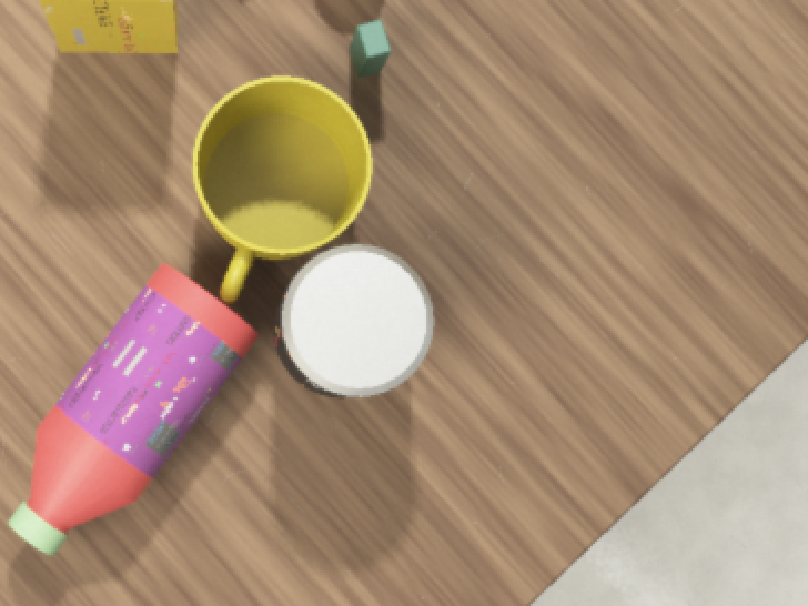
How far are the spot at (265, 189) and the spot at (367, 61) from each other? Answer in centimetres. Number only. 9
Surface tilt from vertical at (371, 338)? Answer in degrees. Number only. 90
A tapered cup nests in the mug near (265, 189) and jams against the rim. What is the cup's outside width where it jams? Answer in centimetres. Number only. 9
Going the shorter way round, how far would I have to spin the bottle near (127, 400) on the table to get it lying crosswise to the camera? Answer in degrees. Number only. 54
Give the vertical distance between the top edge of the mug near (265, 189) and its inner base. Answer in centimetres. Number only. 7
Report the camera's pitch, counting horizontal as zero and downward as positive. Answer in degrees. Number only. 82
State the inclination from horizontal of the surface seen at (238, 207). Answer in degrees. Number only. 0
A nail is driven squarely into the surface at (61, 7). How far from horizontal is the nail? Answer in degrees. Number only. 1
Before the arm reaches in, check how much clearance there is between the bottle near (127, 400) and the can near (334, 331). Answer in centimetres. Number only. 1
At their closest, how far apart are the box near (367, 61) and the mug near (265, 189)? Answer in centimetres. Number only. 3
